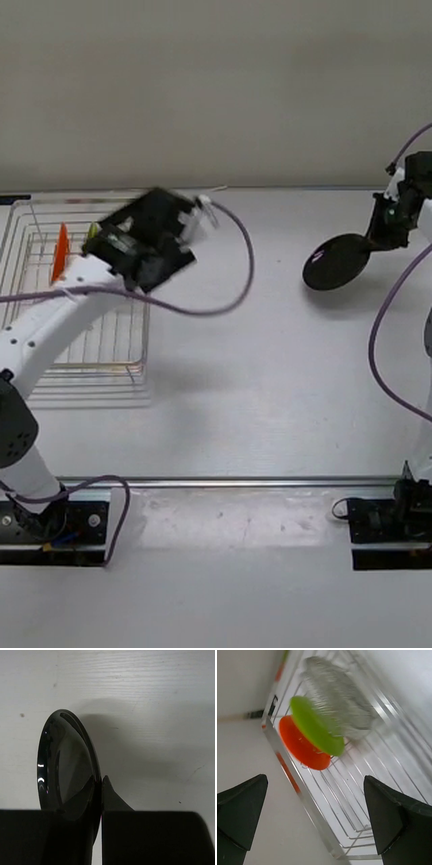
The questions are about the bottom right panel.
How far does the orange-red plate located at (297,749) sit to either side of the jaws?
4 centimetres left

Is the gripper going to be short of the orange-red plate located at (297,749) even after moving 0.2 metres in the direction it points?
nope

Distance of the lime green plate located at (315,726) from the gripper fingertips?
17 centimetres

